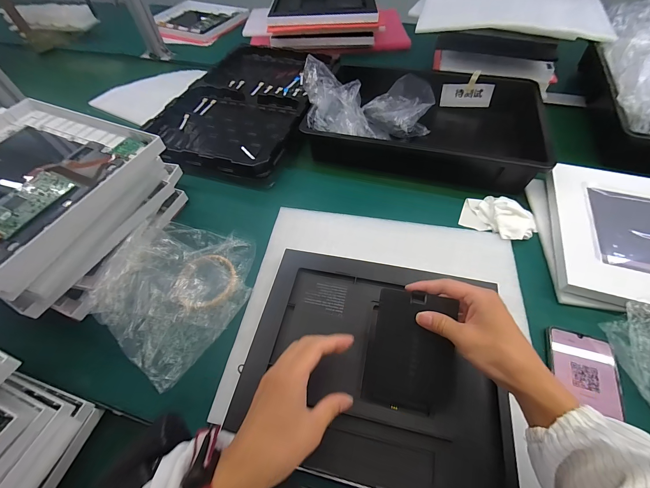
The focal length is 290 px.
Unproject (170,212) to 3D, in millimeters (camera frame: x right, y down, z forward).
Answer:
(-269, -56, 500)

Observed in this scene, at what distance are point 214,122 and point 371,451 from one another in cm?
65.2

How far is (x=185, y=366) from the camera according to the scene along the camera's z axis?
37.2 centimetres

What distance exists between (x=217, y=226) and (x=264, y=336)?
1.283ft

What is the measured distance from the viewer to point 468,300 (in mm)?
283

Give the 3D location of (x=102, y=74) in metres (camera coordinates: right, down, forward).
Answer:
(-0.718, -0.549, 0.930)

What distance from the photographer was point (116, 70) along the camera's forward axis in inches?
38.40

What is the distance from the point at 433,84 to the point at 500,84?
0.14 meters

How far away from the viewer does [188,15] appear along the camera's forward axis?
3.586 ft

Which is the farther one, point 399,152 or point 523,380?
point 399,152

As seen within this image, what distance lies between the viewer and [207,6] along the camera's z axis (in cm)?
106.1

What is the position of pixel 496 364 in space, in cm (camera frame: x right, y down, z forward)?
(14.7, 10.3, 24.6)

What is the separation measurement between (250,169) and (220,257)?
170 mm

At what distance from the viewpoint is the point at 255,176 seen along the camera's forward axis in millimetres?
518

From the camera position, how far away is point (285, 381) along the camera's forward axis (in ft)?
0.79

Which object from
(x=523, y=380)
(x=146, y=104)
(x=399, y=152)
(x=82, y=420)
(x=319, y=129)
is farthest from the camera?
(x=146, y=104)

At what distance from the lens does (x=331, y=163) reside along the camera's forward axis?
0.61 meters

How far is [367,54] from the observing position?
0.79 meters

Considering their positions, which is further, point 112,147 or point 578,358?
point 112,147

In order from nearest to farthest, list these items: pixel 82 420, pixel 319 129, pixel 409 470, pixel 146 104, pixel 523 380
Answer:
pixel 523 380, pixel 409 470, pixel 82 420, pixel 319 129, pixel 146 104

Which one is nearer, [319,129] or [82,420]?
[82,420]

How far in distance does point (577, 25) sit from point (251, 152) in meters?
0.62

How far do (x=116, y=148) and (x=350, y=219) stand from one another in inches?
14.37
